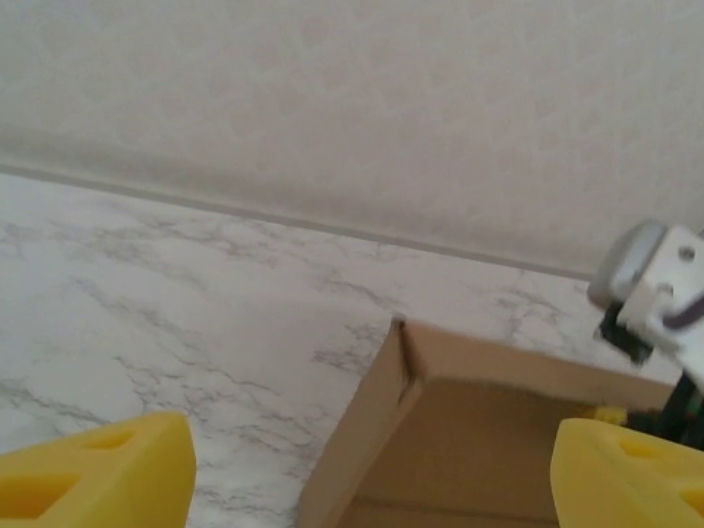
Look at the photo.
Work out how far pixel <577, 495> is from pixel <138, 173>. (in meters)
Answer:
0.55 meters
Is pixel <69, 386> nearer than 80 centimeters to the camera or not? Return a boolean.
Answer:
True
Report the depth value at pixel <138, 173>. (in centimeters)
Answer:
56 centimeters
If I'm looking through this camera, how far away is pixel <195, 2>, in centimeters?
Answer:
45 centimeters
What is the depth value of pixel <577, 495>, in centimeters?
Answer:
8 centimeters
